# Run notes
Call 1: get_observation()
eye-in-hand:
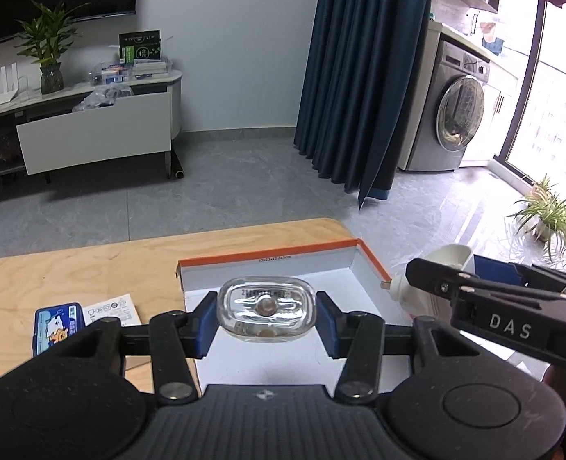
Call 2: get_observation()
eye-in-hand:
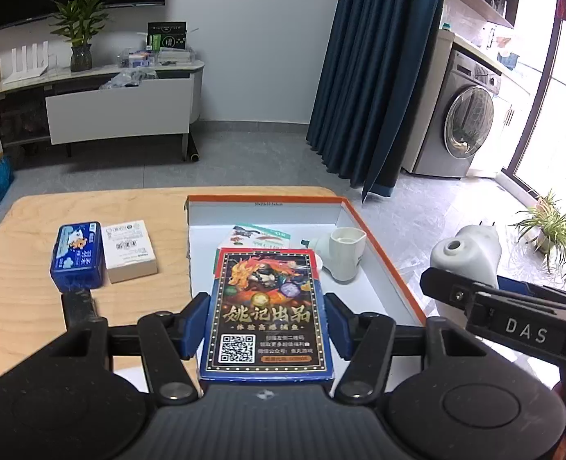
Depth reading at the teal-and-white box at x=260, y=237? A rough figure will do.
1 ft

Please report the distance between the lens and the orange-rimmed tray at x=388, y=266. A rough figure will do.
1 ft

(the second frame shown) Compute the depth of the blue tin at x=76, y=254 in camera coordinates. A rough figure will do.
1 ft

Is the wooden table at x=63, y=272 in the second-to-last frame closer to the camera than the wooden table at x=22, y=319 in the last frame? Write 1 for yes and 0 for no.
0

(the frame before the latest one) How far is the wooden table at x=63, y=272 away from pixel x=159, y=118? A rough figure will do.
3 ft

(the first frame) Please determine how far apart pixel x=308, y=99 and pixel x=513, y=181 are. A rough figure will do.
6 ft

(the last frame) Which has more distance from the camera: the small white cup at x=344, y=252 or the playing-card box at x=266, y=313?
the small white cup

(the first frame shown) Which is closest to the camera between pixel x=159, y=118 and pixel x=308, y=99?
pixel x=159, y=118

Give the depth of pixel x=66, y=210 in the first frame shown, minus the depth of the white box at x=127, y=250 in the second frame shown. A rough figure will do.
2 ft

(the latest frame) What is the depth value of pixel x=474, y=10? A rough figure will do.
5 ft

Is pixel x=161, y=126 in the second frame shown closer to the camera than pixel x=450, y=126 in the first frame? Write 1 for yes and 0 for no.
1

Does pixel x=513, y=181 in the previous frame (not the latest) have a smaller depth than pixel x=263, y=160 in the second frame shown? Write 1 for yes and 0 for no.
0

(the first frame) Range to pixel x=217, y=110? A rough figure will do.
5 ft

